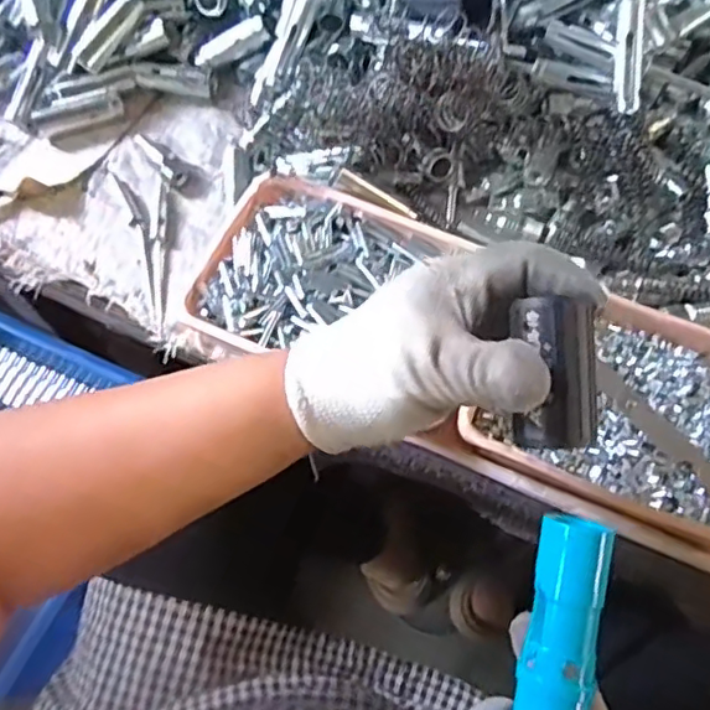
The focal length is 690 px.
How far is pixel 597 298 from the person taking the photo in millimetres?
291

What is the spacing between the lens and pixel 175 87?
0.600m

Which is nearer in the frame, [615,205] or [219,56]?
[615,205]

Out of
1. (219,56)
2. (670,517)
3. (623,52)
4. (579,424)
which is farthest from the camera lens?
(219,56)

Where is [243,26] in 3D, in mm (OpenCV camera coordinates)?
(-92, -273, 580)

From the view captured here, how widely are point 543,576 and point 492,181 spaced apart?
1.132 feet

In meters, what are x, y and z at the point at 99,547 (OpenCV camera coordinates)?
(-0.125, 0.094, 0.343)

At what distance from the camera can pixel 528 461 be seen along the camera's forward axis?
0.425 metres

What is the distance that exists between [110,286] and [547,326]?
36.2 centimetres

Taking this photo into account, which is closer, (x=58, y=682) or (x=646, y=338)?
(x=646, y=338)

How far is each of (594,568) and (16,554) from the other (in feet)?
0.855

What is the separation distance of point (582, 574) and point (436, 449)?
7.43 inches

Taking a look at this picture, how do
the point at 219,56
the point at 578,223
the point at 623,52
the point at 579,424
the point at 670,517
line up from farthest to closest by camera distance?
the point at 219,56 → the point at 578,223 → the point at 623,52 → the point at 670,517 → the point at 579,424

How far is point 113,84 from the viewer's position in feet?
1.925

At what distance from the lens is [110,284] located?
524mm

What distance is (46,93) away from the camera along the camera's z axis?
588 millimetres

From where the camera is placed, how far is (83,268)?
0.531 metres

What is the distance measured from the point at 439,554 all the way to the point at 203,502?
0.620m

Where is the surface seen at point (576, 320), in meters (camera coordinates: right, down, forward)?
(0.088, -0.014, 0.274)

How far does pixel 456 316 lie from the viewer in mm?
297

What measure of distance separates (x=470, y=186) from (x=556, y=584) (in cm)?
34.3

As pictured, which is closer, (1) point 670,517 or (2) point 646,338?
(1) point 670,517

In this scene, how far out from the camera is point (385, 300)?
303 millimetres
